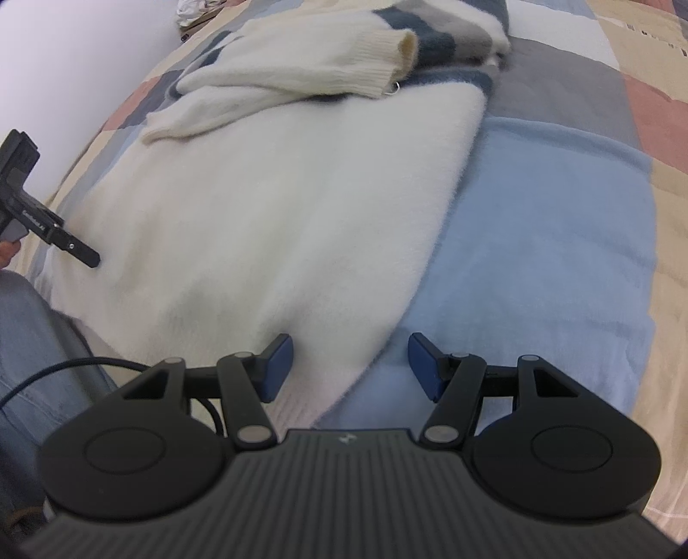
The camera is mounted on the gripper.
### Is the camera more than 9 in away from pixel (425, 187)?
No

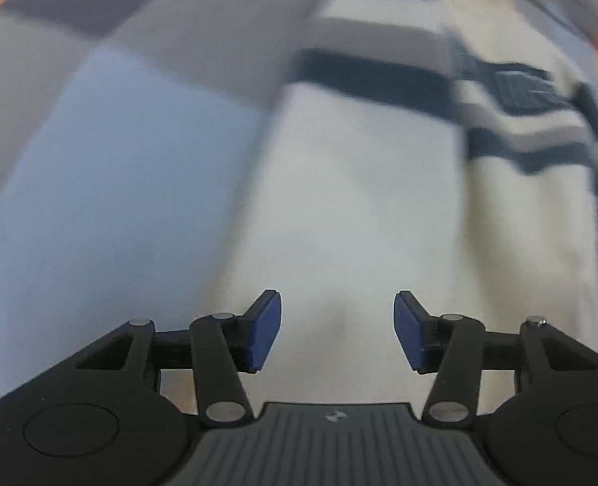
### Is the camera more than 5 in away from pixel (432, 281)?
Yes

